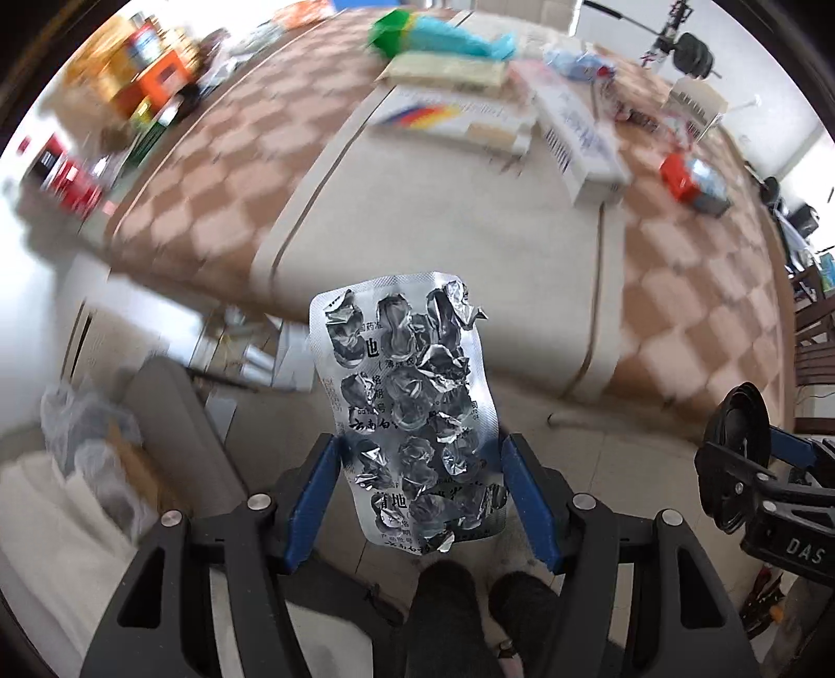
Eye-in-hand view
Would the emptied foil blister pack go between two walls 3.5 cm apart? Return a boolean.

false

How far from the camera would you say the emptied foil blister pack is?

approx. 13.3 cm

